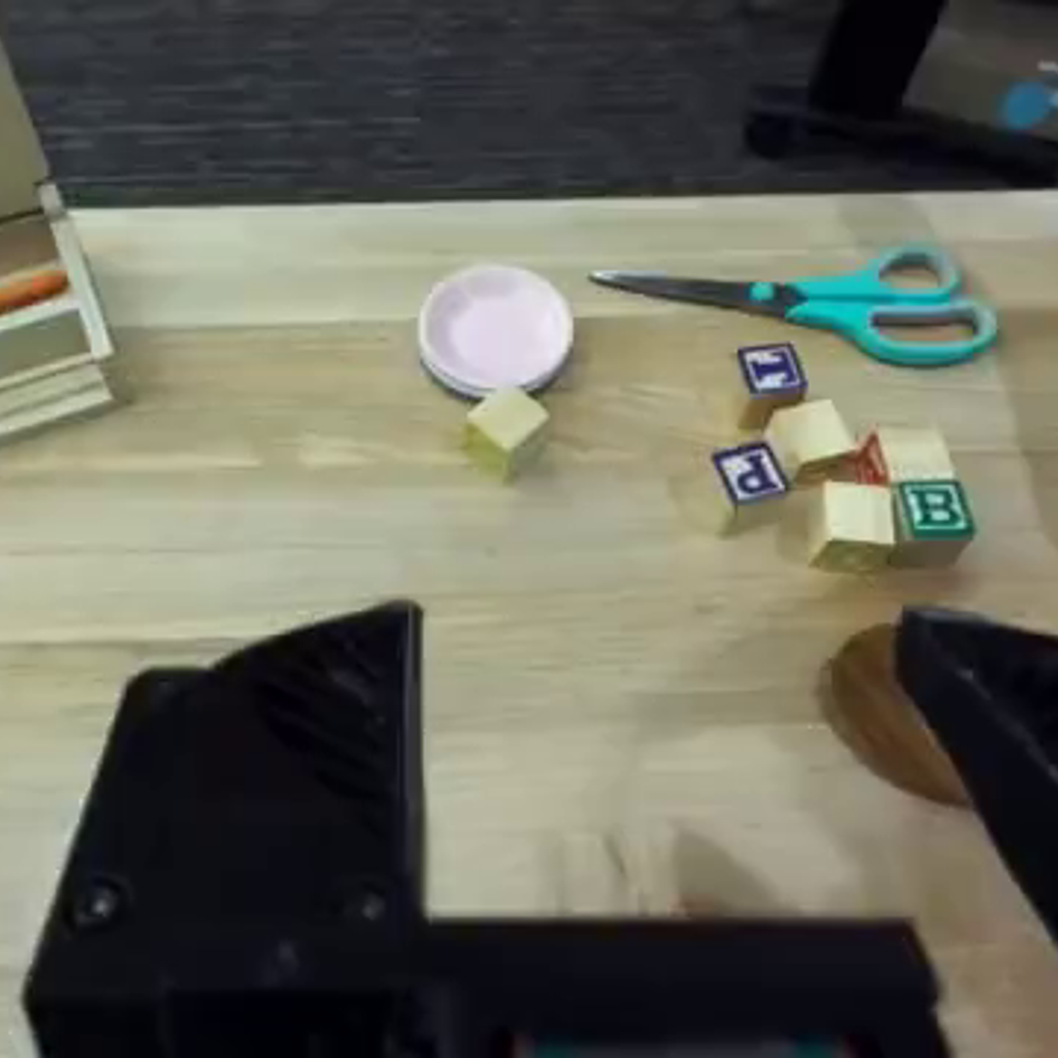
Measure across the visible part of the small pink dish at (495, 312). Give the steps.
Physical size ~ 8.0 cm
Edges: (418, 332), (571, 332)
Size in the image = 571 - 418 = 153 px
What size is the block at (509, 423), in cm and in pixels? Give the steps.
Physical size ~ 4.1 cm
Edges: (480, 468), (527, 397)
Size in the image = sqrt((527 - 480)**2 + (468 - 397)**2) = 85 px
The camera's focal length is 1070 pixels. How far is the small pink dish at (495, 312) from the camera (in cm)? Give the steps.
Distance from the camera = focal length * physical size / size in the image = 1070 * 8.0 / 153 = 55.9 cm
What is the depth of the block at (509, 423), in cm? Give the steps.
Distance from the camera = focal length * physical size / size in the image = 1070 * 4.1 / 85 = 51.6 cm
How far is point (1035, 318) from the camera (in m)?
0.58
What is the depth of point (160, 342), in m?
0.58
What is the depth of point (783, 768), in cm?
45.9
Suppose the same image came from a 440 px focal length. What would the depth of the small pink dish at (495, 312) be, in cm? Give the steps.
Distance from the camera = focal length * physical size / size in the image = 440 * 8.0 / 153 = 23.0 cm
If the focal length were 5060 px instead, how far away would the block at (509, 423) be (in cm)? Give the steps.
Distance from the camera = focal length * physical size / size in the image = 5060 * 4.1 / 85 = 244.1 cm
